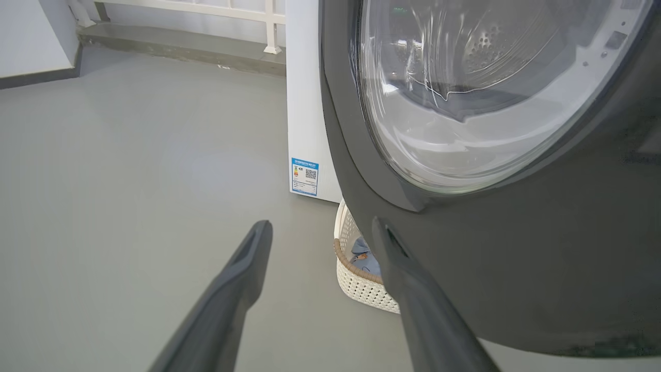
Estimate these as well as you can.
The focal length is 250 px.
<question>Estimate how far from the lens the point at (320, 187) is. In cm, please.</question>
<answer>around 59.4 cm</answer>
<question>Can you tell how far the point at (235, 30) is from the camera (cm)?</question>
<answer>around 120.4 cm</answer>
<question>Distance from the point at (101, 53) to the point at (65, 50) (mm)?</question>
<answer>around 273 mm</answer>
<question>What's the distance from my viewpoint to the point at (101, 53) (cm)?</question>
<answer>around 121.7 cm</answer>
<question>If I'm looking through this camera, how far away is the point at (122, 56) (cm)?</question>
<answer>around 121.9 cm</answer>
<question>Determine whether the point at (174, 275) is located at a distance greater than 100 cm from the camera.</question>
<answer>no</answer>
